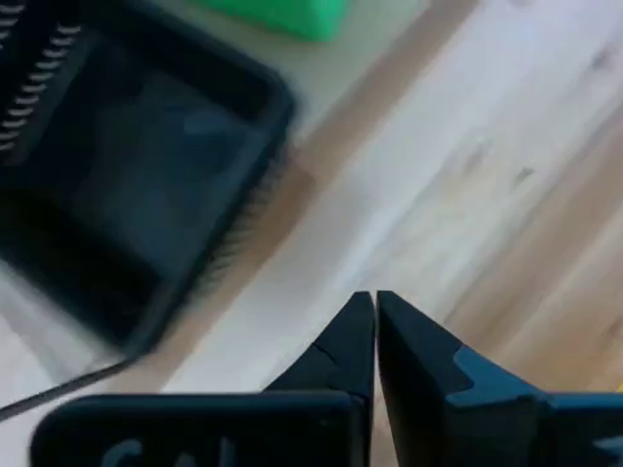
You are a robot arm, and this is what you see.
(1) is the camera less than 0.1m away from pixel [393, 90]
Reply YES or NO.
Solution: NO
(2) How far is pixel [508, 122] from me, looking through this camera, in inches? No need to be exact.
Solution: Around 9in
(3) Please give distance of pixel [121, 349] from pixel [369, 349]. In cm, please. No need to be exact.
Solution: Around 11cm
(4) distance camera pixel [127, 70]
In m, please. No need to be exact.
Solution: Around 0.23m
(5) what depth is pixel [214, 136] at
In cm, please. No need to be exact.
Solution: Around 21cm
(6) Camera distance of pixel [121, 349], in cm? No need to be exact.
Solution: Around 15cm
